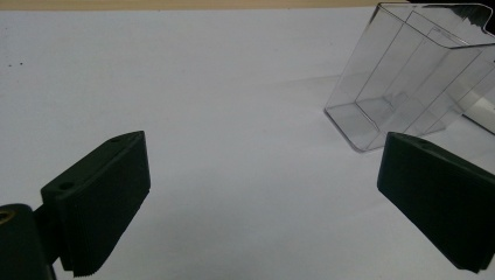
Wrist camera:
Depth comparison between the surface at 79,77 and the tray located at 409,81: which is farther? surface at 79,77
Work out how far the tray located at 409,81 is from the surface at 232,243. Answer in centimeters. 15.8
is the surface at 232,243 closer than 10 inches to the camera yep
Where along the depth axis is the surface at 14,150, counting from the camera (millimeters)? 168
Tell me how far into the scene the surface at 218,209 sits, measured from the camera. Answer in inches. 6.6
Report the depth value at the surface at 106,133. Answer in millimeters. 190
